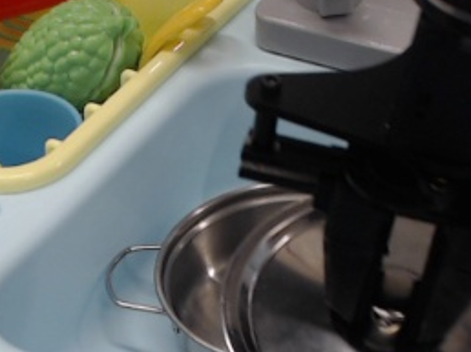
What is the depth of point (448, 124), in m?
0.258
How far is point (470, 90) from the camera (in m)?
0.250
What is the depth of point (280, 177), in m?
0.293
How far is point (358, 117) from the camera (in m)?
0.273
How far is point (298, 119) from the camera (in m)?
0.274
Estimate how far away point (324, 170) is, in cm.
28.7
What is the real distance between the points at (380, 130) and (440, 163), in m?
0.017
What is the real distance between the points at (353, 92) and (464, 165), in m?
0.035
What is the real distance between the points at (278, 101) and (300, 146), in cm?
2.0
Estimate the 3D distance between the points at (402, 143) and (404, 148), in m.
0.002
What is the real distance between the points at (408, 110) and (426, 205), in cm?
3.5
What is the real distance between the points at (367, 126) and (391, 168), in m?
0.021
